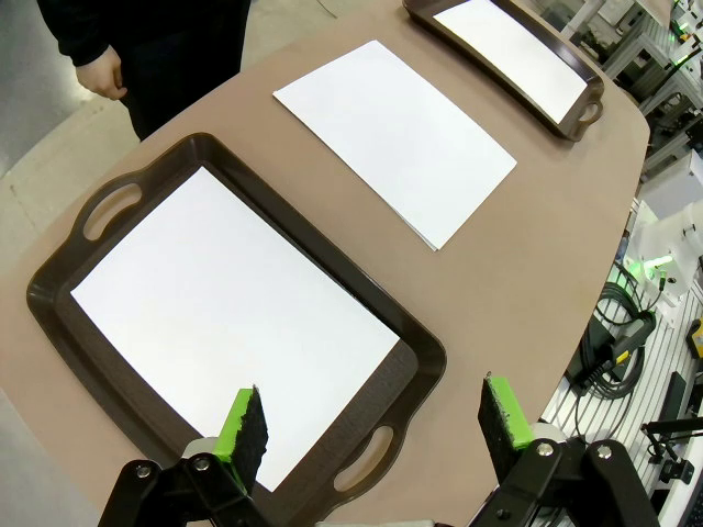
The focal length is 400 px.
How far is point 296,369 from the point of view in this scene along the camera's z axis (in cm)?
39.0

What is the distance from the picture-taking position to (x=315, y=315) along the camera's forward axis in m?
0.411

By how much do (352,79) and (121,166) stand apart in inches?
13.22

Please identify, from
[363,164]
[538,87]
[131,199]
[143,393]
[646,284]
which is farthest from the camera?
[646,284]

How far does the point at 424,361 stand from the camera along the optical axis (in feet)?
1.371

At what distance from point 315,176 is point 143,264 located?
0.733ft

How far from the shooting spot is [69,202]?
4.090 ft

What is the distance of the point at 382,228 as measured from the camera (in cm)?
46.6

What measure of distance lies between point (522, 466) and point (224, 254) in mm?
373

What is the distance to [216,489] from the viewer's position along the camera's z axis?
0.261ft

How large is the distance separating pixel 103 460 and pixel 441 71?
0.700m

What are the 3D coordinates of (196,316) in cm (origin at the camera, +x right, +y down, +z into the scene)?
(-15.7, 5.0, 38.1)

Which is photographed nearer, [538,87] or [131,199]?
[131,199]

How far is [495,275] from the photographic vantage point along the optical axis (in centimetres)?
48.5

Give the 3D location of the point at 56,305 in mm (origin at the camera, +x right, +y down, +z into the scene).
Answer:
(-320, 41, 347)

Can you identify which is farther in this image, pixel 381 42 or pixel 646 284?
pixel 646 284

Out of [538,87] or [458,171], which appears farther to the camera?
[538,87]

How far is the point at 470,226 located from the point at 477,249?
0.105 feet

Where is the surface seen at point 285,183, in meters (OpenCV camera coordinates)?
(-0.077, -0.098, 0.454)

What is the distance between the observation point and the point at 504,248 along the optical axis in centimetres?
50.1

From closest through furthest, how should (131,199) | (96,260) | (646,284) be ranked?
(96,260) → (131,199) → (646,284)

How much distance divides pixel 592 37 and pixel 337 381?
2.922m

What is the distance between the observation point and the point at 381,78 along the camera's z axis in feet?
1.781
